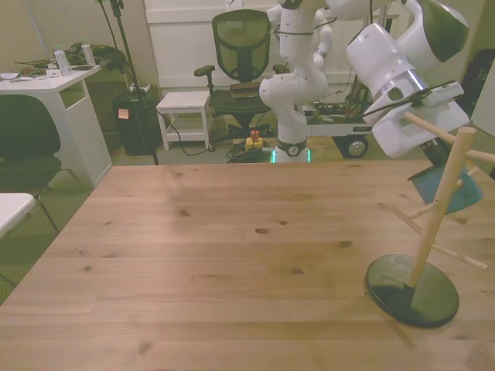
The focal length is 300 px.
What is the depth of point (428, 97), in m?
0.56
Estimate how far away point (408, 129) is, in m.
0.52
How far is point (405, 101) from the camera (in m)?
0.53
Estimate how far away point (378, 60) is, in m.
0.55
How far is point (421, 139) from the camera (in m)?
0.52
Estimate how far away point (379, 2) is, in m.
0.67
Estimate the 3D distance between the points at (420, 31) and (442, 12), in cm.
4.1
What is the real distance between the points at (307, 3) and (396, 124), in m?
0.52
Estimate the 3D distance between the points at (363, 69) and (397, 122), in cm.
13.4
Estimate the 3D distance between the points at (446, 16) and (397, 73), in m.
0.13
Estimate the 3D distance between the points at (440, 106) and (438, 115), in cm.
3.0
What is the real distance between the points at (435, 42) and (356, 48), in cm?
13.7
